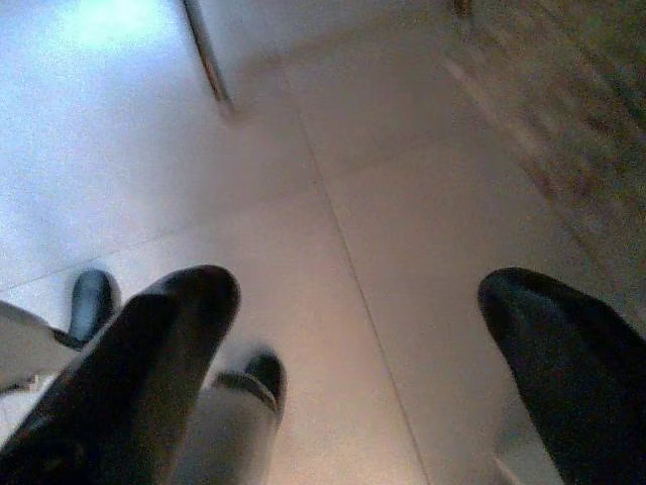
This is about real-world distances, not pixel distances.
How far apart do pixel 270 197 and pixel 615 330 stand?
0.60 m

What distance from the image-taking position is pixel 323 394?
0.62 metres

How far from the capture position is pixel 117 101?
659 mm

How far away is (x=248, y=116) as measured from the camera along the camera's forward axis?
25.79 inches

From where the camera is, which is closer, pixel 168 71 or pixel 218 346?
pixel 218 346

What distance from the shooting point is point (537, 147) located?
0.67 meters

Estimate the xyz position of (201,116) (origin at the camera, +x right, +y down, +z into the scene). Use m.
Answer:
(-0.195, -0.195, 0.655)

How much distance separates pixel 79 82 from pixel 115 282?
0.34 metres

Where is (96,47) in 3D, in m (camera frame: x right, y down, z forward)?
(-0.373, -0.314, 0.670)

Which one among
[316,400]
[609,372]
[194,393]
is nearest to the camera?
[609,372]

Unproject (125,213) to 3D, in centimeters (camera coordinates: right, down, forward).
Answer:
(-30.9, -3.8, 63.9)

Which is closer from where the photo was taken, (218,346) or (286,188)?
(218,346)

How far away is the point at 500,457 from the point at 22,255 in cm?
78.8

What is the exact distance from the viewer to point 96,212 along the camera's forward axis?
2.095 feet

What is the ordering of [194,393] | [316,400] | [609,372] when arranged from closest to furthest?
[609,372]
[194,393]
[316,400]

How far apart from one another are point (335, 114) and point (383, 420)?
0.48m

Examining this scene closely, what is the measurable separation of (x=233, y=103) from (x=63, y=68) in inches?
11.41

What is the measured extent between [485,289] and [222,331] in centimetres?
6.5

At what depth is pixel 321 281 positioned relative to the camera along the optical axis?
2.077 ft

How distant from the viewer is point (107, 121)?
2.151ft

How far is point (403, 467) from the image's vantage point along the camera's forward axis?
0.61m

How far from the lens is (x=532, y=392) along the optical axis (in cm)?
8.2

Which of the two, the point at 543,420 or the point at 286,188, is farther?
the point at 286,188
